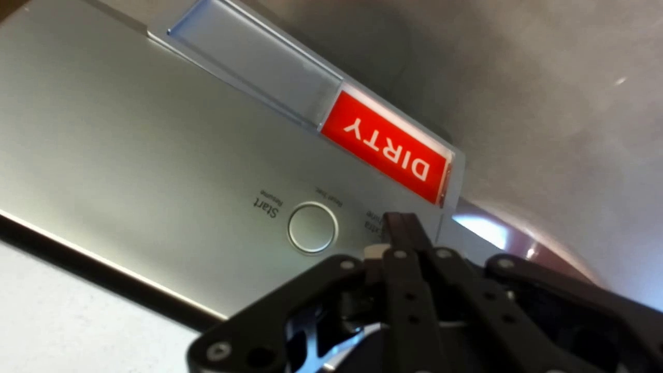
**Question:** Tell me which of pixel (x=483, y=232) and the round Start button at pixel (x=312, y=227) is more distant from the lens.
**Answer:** pixel (x=483, y=232)

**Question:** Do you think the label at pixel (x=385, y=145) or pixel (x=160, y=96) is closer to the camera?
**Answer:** pixel (x=160, y=96)

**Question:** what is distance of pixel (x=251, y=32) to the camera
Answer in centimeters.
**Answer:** ~19.7 centimeters

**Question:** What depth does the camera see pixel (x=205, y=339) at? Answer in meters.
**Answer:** ~0.088 meters

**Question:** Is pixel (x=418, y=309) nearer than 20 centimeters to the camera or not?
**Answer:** yes

